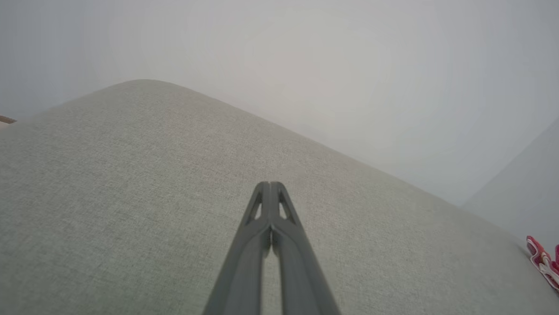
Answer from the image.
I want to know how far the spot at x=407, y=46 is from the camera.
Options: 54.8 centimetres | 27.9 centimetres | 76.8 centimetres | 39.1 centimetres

54.8 centimetres

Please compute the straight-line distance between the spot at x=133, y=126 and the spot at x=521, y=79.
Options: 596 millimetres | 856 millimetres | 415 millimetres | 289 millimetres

856 millimetres

